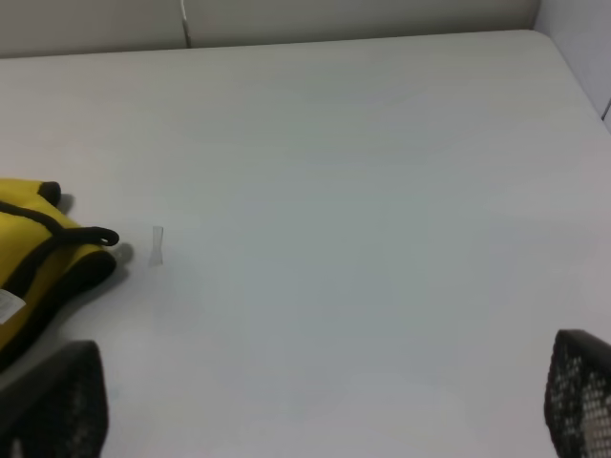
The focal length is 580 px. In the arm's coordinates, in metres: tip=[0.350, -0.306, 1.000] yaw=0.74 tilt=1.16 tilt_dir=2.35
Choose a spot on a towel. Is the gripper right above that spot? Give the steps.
Towel: pixel (29, 259)
Going straight down, the gripper lands: below the image
Offset right in the image ≈ -0.192 m
Offset up in the image ≈ 0.194 m
Image right, in the arm's axes = (cos(yaw), sin(yaw)) = (cos(0.74), sin(0.74)) = (0.738, 0.674)
Image up, in the arm's axes = (-sin(yaw), cos(yaw)) = (-0.674, 0.738)
Move = offset right * image right + offset up * image up = -0.192 * (0.738, 0.674) + 0.194 * (-0.674, 0.738) = (-0.272, 0.014) m
Goal = tip + move = (0.350, -0.306) + (-0.272, 0.014) = (0.078, -0.292) m
Length of the move = sqrt((-0.272)^2 + 0.014^2) = 0.272 m
Lined up (within 0.02 m)? 0.272 >= 0.02, so no
